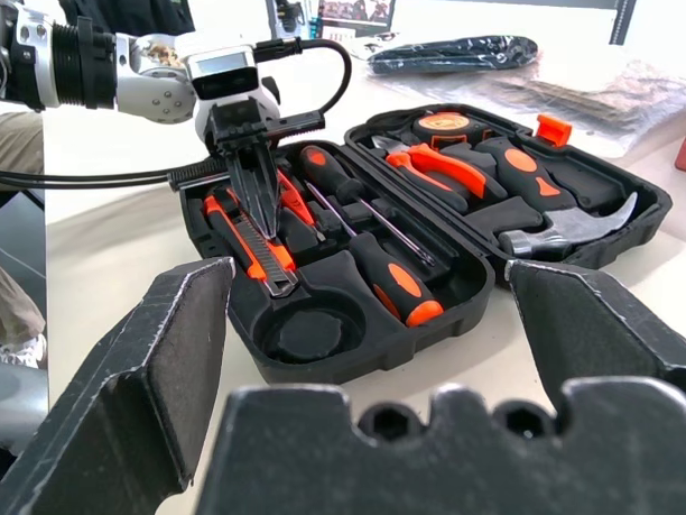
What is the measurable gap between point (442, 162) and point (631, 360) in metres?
0.302

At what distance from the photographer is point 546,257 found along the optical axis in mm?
264

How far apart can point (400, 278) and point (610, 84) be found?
15.53 inches

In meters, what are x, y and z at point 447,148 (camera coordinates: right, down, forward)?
(0.089, -0.092, 0.373)

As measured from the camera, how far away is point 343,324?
0.232 m

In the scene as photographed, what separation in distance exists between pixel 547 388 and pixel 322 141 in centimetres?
34.0

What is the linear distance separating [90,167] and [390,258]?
365mm

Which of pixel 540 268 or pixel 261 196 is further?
pixel 261 196

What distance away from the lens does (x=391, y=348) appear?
208mm

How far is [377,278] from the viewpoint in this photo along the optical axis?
0.252 meters

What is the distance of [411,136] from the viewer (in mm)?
405

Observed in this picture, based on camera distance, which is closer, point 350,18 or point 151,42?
point 151,42

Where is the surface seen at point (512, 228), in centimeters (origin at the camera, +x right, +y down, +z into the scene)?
(10.8, -1.8, 28.1)

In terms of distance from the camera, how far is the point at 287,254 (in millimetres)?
277

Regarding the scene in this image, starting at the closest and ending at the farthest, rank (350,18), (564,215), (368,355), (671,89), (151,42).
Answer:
(368,355) → (564,215) → (151,42) → (671,89) → (350,18)

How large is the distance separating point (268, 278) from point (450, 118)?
0.257 m

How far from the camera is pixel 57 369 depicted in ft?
0.799

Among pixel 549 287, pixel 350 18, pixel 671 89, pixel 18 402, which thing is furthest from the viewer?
pixel 350 18

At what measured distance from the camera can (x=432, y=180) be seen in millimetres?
319

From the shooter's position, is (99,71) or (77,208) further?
(77,208)

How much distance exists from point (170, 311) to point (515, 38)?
0.620 meters

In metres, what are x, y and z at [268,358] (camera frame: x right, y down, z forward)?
(-0.035, 0.047, 0.206)

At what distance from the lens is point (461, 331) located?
0.756 ft
